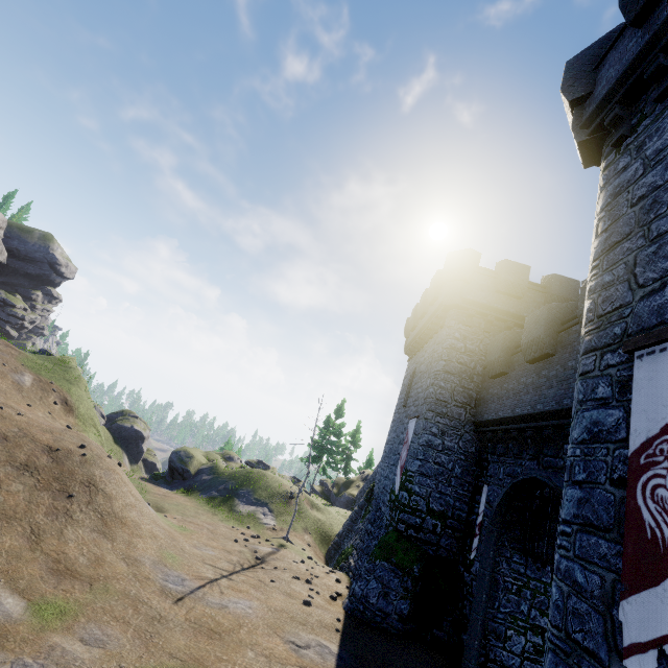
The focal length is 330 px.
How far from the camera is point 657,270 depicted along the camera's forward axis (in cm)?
512

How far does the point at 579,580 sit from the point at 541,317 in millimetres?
8913

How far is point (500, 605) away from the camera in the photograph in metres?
11.5

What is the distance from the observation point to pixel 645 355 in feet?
15.5

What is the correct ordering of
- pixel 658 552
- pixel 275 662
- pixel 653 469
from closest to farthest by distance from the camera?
pixel 658 552
pixel 653 469
pixel 275 662

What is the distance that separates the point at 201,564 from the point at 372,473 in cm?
3558

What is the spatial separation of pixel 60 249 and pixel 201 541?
81.6 metres

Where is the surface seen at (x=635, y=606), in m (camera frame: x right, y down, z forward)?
(3.40, 3.08, 3.77)

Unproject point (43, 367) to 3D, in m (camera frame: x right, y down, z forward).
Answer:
(-18.48, 2.16, 21.23)

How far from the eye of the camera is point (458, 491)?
48.8 feet

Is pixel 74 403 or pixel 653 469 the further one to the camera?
pixel 74 403

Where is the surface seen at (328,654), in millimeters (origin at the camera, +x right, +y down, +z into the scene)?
(-162, 9054, 9422)

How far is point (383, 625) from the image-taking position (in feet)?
39.7

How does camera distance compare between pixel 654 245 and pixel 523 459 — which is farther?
pixel 523 459

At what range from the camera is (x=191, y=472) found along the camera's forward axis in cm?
2931

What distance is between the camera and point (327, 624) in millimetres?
10977

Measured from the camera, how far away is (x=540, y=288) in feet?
57.5

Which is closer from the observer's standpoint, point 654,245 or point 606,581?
point 606,581

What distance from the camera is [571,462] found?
5.57 m

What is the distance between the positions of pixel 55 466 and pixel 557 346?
59.6ft

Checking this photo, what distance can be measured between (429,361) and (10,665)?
17643mm

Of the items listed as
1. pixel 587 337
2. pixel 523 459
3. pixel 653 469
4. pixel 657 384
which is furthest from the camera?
pixel 523 459

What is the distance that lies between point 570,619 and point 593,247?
21.7 ft
